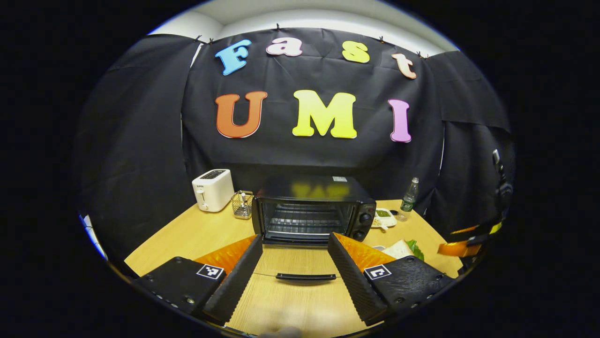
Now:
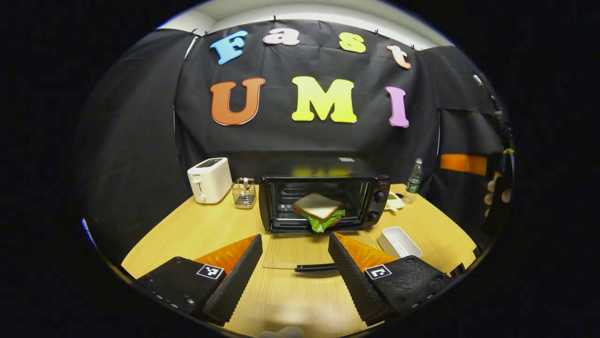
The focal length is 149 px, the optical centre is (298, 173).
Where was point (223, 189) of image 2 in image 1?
[224, 200]
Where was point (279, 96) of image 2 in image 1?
[281, 110]
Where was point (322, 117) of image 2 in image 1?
[322, 133]
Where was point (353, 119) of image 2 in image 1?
[353, 135]
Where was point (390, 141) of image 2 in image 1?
[390, 156]
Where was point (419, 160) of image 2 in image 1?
[415, 179]
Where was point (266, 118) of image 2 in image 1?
[268, 132]
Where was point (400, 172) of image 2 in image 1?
[399, 188]
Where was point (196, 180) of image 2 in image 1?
[200, 191]
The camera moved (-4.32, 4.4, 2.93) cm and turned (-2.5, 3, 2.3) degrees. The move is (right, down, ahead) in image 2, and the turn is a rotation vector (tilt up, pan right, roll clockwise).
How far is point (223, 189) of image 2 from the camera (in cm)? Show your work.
In image 1: (224, 200)
Lens distortion: too large to triangulate
Depth ≈ 54.5 cm
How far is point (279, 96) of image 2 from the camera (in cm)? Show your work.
In image 1: (281, 110)
Lens distortion: too large to triangulate
Depth ≈ 62.5 cm
